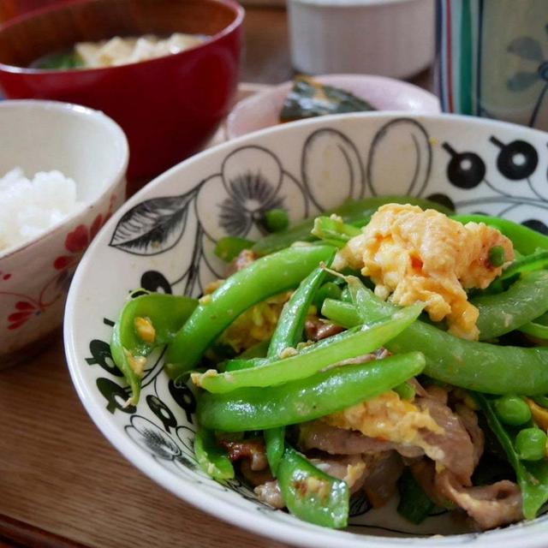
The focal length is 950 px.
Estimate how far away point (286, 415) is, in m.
0.292
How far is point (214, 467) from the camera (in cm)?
29.3
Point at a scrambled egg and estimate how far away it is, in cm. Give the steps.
Pixel: (426, 262)
Edges: (353, 238), (490, 282)
Apparent span = sqrt((490 - 353)^2 + (282 - 238)^2) = 144 px
Actual span: about 4.6 cm
Distance from the camera = focal length * actual span / apparent span = 950 * 4.6 / 144 = 30.3 cm
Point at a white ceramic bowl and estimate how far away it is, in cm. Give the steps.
Pixel: (353, 83)
Edges: (229, 114), (431, 93)
Apparent span = sqrt((431 - 229)^2 + (114 - 93)^2) = 203 px
Actual span: about 10.3 cm
Distance from the camera = focal length * actual span / apparent span = 950 * 10.3 / 203 = 48.2 cm
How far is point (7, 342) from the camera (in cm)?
35.8
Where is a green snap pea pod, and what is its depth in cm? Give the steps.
Pixel: (306, 395)
Edges: (198, 420), (424, 364)
Apparent span = sqrt((424 - 198)^2 + (420 - 364)^2) = 233 px
Actual span: about 7.1 cm
Distance from the camera = focal length * actual span / apparent span = 950 * 7.1 / 233 = 28.9 cm
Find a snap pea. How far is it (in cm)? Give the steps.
Pixel: (312, 356)
Edges: (195, 384), (421, 310)
Apparent span = sqrt((421 - 195)^2 + (384 - 310)^2) = 238 px
Actual span: about 7.2 cm
Distance from the camera = focal length * actual span / apparent span = 950 * 7.2 / 238 = 28.7 cm
